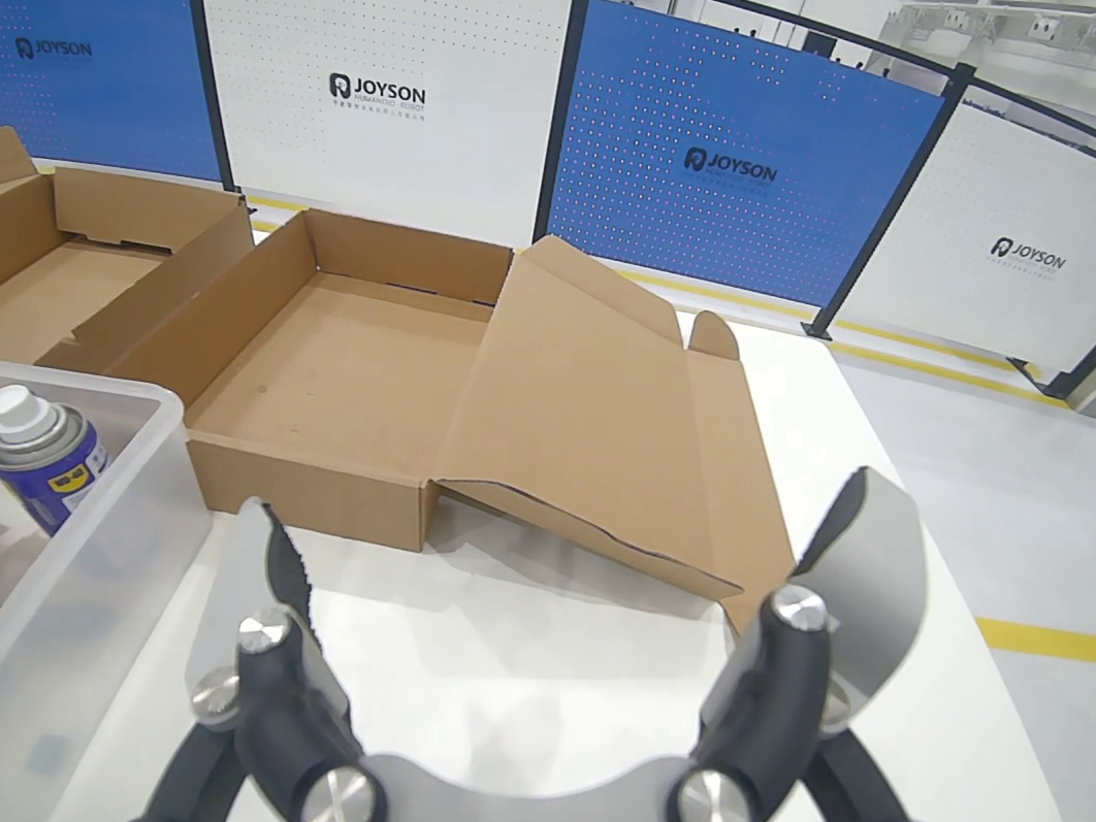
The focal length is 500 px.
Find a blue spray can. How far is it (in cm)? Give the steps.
Pixel: (44, 459)
Endpoints: (5, 485), (72, 406)
Size in the image = √((72 - 5)² + (485 - 406)²) = 104 px
True size ≈ 4.5 cm
Distance from the camera = focal length · true size / size in the image = 500 · 4.5 / 104 = 21.6 cm
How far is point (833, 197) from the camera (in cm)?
195.5
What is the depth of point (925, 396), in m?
2.065
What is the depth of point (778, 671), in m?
0.073
